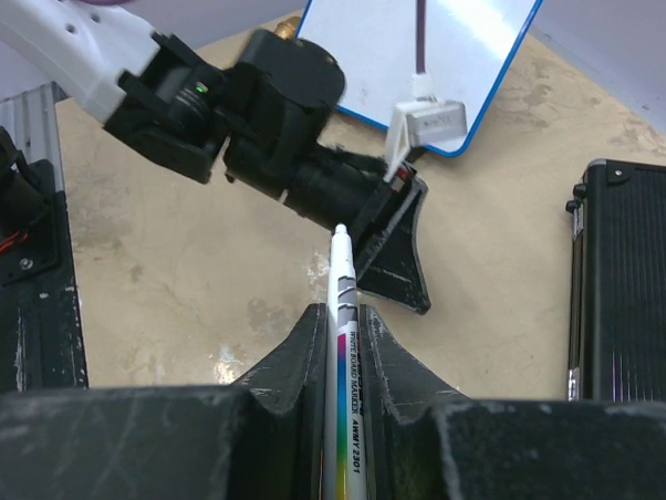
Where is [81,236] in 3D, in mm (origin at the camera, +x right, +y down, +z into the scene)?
(-317, -17, 556)

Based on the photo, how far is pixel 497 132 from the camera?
0.54 m

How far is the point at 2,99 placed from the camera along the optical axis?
0.73m

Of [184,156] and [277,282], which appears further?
[277,282]

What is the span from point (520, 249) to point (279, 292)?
25.9 centimetres

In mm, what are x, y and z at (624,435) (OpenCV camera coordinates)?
(22, 14, 31)

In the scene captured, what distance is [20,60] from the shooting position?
0.70 m

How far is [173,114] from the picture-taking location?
0.29m

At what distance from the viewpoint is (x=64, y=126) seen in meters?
0.69

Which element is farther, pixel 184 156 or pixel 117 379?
pixel 117 379

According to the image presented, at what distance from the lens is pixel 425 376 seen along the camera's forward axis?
85 millimetres

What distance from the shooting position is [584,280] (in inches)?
14.50

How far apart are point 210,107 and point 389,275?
189mm

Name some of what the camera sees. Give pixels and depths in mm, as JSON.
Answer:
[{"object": "marker", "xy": [342, 279], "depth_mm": 148}]

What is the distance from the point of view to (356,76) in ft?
1.84

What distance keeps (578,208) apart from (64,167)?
0.67 m

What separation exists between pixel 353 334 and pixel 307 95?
0.614 feet

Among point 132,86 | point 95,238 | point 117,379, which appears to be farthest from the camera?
point 95,238
